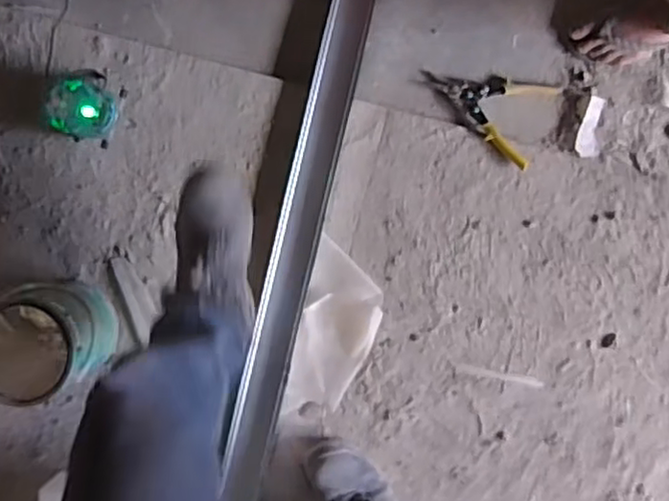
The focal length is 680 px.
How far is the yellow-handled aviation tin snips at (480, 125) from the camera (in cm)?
118.7
